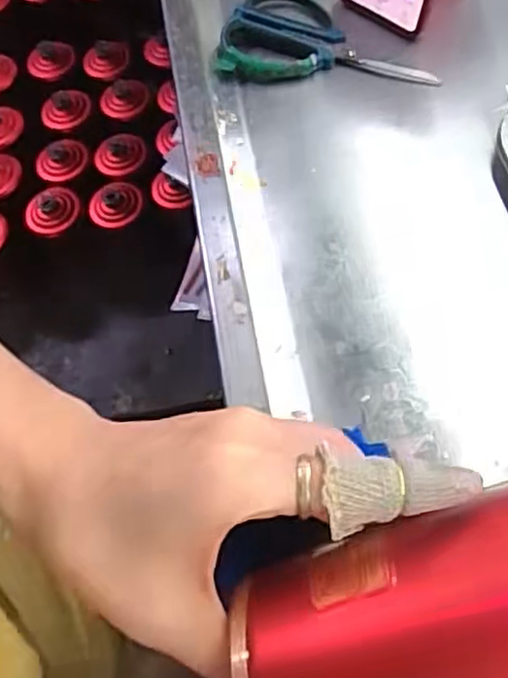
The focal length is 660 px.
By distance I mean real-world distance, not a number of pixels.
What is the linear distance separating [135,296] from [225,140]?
0.679 meters

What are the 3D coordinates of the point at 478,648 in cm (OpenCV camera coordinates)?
(7.5, 9.9, 22.9)

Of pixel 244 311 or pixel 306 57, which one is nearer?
pixel 244 311

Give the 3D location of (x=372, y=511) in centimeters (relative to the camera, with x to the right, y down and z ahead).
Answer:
(4.2, 5.7, 23.5)

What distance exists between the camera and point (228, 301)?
1.311 feet

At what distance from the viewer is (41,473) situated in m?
0.264

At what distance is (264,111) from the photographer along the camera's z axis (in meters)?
0.459

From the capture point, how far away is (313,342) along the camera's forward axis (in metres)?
0.392

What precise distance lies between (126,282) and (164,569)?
87.8 centimetres

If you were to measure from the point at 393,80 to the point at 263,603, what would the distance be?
0.364 m

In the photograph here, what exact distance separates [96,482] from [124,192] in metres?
0.740

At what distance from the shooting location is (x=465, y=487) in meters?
0.236

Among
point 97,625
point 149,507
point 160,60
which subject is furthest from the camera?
point 160,60

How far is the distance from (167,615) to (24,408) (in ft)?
0.321

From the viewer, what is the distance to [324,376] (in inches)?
15.10

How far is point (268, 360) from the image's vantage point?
38.8 cm

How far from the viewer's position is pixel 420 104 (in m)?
0.458

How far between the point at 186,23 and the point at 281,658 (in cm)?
42.2

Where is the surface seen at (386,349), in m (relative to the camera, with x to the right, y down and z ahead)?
(0.079, 0.005, 0.387)

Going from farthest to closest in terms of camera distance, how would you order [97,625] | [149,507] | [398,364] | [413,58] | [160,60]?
[160,60], [413,58], [97,625], [398,364], [149,507]

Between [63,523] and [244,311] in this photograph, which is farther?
[244,311]

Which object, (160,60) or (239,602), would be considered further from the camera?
(160,60)

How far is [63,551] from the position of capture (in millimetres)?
252
